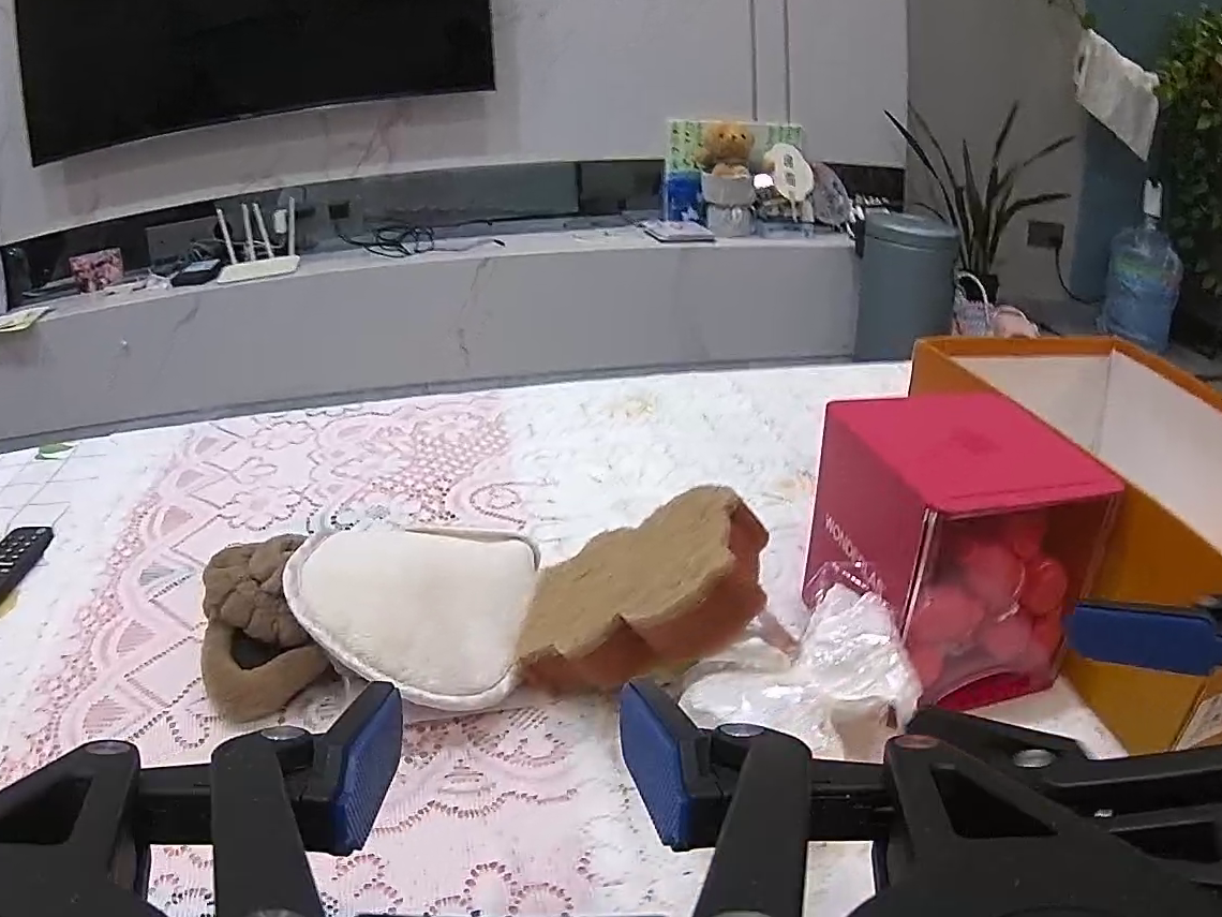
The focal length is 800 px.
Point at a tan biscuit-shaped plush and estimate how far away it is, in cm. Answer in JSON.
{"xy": [649, 596], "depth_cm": 32.5}
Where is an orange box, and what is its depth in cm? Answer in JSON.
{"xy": [1137, 423], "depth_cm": 46.1}
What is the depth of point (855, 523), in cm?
35.4
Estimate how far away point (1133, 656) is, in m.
0.166
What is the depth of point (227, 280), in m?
1.703
